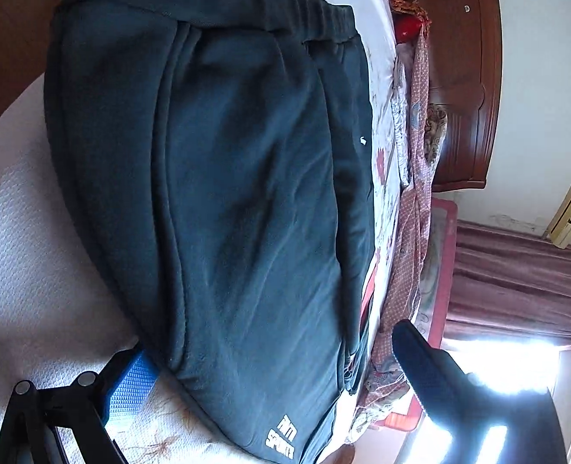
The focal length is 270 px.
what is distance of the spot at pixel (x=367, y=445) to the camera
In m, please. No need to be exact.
1.59 m
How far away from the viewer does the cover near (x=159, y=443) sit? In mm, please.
98 mm
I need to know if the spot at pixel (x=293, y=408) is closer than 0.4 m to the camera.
yes
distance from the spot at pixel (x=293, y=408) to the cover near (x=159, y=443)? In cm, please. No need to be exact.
18 cm
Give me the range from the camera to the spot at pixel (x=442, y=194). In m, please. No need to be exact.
2.00 m
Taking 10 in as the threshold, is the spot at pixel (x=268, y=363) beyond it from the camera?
no
